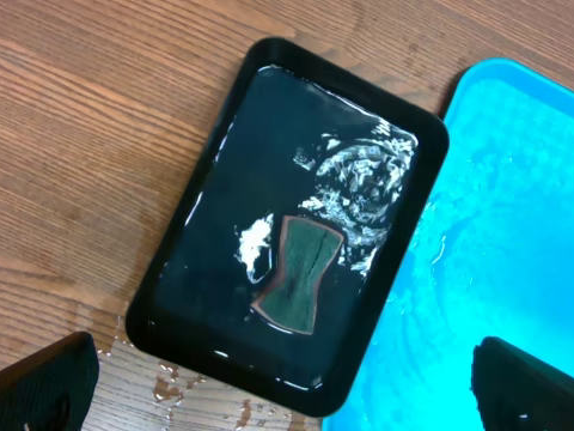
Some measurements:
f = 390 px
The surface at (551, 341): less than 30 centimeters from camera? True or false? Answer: false
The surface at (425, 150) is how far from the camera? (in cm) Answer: 35.7
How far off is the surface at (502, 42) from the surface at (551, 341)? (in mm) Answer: 303
